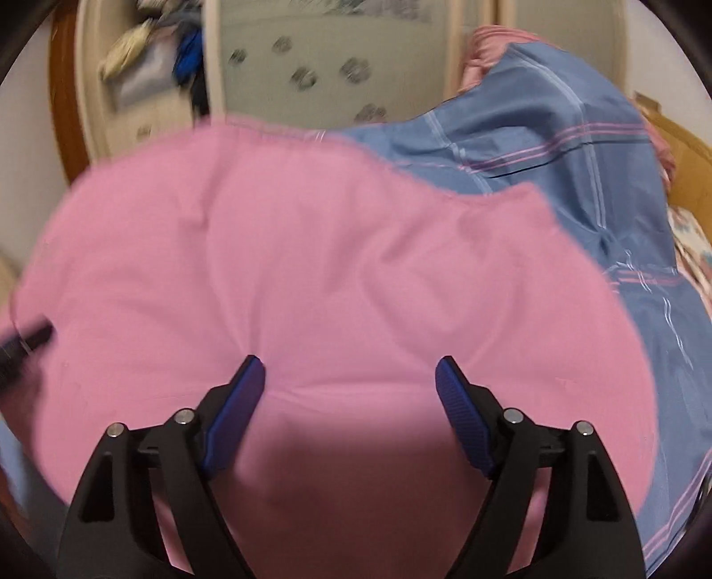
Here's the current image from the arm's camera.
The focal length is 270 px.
**Question:** Tell me if point column 150, row 169 is beyond 40 cm from the camera. Answer yes or no.
**Answer:** no

**Question:** Based on this photo, what's the distance between point column 578, row 334 and point column 285, row 118 (cm)?
**Answer:** about 99 cm

**Question:** What's nearer the camera in this picture, point column 479, row 177 or point column 578, row 334?
**Answer:** point column 578, row 334

